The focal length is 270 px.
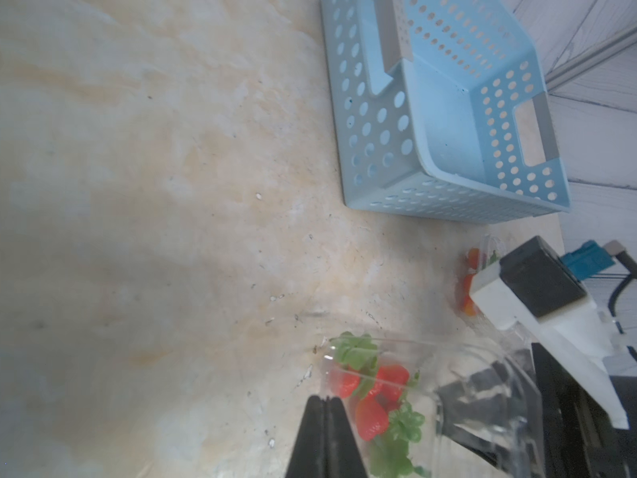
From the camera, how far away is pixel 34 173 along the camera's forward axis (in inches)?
4.54

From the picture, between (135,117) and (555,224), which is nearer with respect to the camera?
(135,117)

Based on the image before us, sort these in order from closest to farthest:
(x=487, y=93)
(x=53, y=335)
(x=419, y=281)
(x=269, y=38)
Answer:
(x=53, y=335) → (x=269, y=38) → (x=419, y=281) → (x=487, y=93)

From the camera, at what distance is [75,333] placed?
0.113 metres

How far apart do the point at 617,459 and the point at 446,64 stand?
1.226 feet

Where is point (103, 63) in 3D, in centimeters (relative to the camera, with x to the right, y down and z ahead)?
(-11.1, -8.4, 13.9)

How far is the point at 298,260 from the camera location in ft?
0.604

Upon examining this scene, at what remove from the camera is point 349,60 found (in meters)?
0.210

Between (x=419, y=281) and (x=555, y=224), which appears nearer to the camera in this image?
(x=419, y=281)

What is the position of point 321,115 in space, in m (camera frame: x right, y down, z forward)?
(0.003, -0.094, 0.223)

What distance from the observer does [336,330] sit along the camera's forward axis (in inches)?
7.56

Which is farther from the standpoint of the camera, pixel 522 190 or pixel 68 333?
pixel 522 190

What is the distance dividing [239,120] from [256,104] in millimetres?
20

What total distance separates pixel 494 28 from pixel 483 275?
0.299m

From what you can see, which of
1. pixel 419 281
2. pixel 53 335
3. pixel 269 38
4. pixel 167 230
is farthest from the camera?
pixel 419 281

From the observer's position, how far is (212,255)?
15.2cm

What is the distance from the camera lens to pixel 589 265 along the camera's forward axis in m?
0.147

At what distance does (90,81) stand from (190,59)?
56 millimetres

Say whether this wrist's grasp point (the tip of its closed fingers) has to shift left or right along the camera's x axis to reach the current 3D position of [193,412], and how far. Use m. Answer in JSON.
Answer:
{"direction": "left", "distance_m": 0.062}

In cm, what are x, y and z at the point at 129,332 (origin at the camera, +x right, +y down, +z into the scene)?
(-8.9, 4.2, 12.3)

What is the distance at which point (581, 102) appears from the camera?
61.0cm

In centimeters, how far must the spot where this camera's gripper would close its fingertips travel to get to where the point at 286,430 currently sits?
8.6

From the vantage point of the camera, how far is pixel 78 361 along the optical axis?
111mm

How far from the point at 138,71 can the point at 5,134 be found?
0.217 ft

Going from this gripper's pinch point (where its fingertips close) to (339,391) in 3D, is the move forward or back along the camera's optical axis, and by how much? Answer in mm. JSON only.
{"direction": "forward", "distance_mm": 75}

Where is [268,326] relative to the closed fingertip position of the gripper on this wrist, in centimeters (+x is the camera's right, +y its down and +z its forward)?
(-2.9, -0.3, 7.0)

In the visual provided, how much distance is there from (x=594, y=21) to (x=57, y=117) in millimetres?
844
